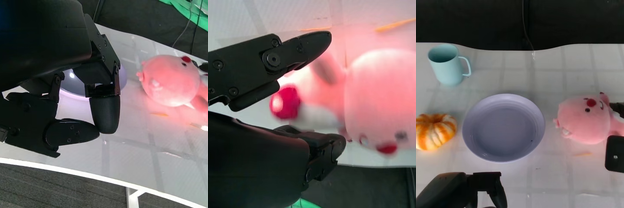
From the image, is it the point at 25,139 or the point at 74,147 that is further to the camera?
the point at 74,147

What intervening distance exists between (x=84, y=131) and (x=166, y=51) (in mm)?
591

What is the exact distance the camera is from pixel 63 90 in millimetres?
290

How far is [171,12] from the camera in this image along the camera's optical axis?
87.9cm

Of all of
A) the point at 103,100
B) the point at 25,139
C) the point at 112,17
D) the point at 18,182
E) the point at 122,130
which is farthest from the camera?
the point at 112,17

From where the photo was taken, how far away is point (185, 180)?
27.6 cm

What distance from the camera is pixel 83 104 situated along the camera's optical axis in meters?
0.30

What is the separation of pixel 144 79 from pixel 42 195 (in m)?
0.75

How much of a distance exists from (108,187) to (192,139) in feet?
2.34

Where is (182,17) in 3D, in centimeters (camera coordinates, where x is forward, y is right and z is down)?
(88.4, 39.7, -44.1)

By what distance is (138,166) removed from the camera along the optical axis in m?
0.26

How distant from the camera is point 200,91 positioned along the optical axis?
0.33 meters

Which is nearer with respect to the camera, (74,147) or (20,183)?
(74,147)

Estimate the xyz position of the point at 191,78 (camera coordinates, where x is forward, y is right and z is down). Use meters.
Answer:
(0.311, 0.155, -0.046)

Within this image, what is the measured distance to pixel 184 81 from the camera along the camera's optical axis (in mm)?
310

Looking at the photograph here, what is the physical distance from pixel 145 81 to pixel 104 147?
0.529 ft

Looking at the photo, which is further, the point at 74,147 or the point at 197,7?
the point at 197,7

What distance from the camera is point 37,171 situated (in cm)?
85.4

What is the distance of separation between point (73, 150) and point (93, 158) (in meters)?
0.03

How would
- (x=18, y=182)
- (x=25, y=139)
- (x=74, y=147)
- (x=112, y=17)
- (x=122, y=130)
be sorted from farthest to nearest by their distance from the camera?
(x=112, y=17)
(x=18, y=182)
(x=122, y=130)
(x=74, y=147)
(x=25, y=139)

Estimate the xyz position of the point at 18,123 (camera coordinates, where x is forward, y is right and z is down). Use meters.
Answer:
(0.085, -0.044, 0.010)

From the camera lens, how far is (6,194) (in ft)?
2.43

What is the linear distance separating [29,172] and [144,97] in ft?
2.42
